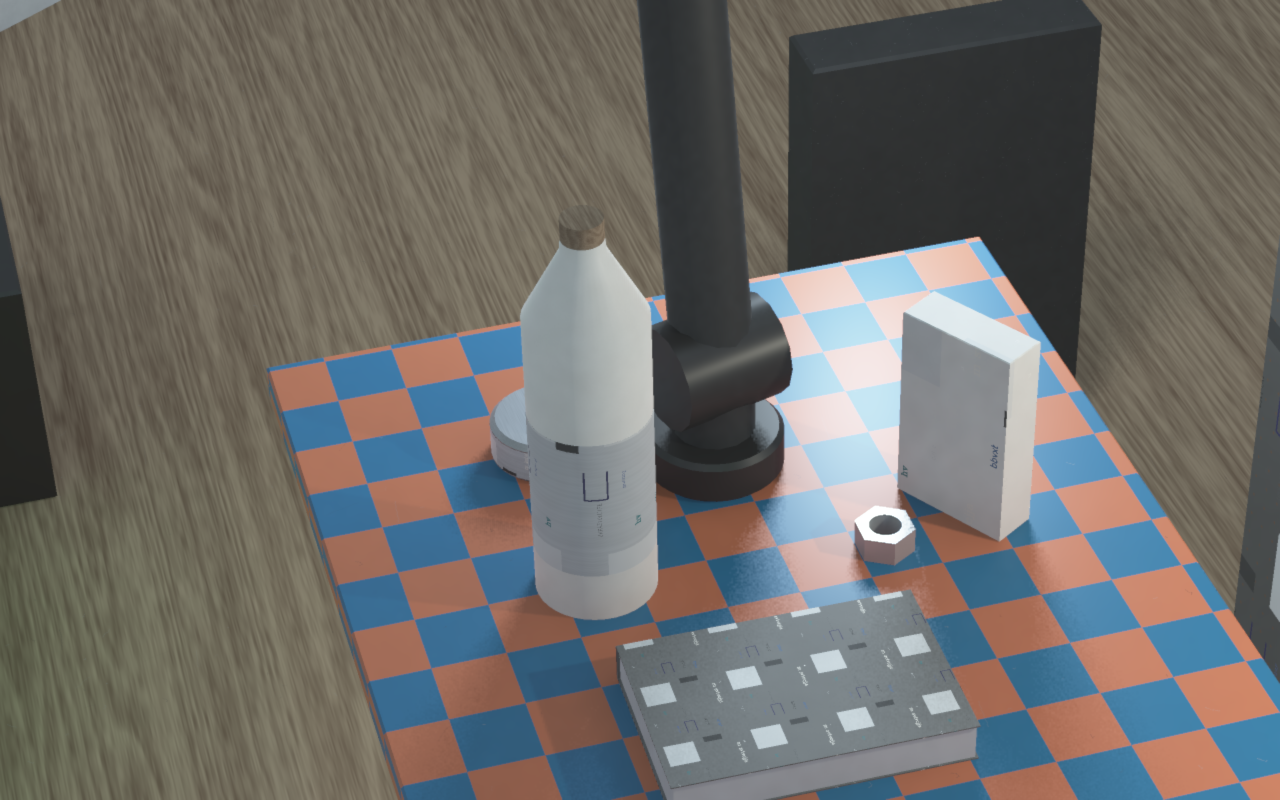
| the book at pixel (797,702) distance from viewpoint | 2.1 metres |
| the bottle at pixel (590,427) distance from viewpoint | 2.1 metres |
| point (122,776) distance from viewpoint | 3.4 metres |
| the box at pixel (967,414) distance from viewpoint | 2.2 metres |
